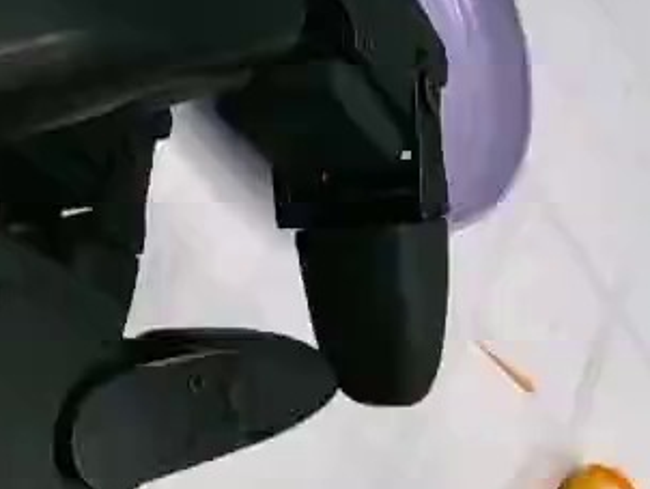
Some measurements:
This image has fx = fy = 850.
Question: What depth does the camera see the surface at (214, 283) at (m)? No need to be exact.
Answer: 0.28 m from the camera.

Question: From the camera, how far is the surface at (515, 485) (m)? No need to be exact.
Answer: Estimated at 0.37 m.

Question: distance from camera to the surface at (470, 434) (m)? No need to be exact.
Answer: The surface at (470, 434) sits about 0.36 m away.

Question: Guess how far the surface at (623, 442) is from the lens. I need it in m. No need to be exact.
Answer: I'd estimate 0.44 m.

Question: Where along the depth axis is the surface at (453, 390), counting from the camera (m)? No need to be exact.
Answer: I'd estimate 0.36 m.

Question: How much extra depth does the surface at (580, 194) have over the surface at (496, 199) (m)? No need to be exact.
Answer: The surface at (580, 194) sits 0.10 m further back.

